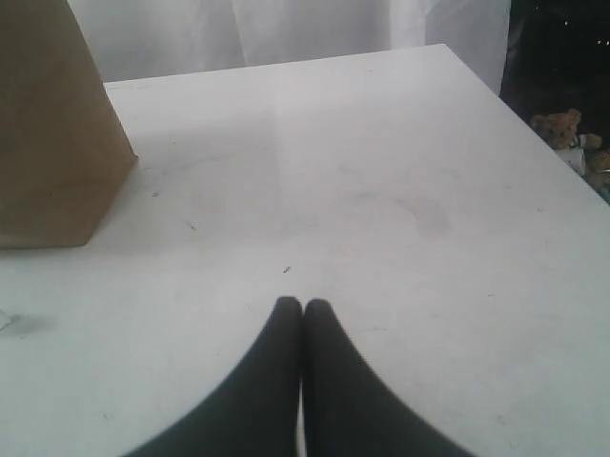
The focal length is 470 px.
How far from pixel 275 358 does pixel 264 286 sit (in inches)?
10.13

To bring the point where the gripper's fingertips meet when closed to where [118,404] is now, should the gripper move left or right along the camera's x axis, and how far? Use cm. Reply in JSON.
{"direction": "left", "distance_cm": 10.7}

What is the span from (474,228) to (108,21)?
647 millimetres

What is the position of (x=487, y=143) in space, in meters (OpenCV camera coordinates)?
(0.182, -0.067, 0.467)

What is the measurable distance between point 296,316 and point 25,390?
265mm

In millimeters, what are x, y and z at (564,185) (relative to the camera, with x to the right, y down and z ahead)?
(219, -22, 397)

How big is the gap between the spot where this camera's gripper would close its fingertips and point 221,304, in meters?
0.22

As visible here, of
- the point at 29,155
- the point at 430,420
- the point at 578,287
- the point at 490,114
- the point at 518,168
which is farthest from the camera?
the point at 490,114

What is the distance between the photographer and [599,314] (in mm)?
288

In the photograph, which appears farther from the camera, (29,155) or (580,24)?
(580,24)

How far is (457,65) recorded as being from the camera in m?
0.64

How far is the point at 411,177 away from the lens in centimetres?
43.3

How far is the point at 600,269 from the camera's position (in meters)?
0.32

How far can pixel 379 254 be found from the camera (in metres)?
0.35

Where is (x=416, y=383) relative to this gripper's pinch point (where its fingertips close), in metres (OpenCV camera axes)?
(0.064, 0.065, 0.145)

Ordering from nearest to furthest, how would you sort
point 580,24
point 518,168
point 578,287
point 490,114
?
point 578,287, point 518,168, point 490,114, point 580,24

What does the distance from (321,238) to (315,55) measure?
1.611 feet

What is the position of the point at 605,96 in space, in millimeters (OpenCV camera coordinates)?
(1013, -384, 1589)

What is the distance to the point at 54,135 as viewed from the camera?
0.37 meters

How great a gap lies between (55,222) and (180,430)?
379 mm

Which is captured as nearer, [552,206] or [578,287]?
[578,287]

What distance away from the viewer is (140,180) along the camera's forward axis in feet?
1.60

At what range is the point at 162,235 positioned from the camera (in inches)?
15.99

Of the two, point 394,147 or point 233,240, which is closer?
point 233,240

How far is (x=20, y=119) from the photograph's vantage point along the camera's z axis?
340 millimetres

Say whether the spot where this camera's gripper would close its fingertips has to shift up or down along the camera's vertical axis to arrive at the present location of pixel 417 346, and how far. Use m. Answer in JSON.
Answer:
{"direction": "down", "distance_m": 0.050}

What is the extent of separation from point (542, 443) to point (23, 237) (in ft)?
1.30
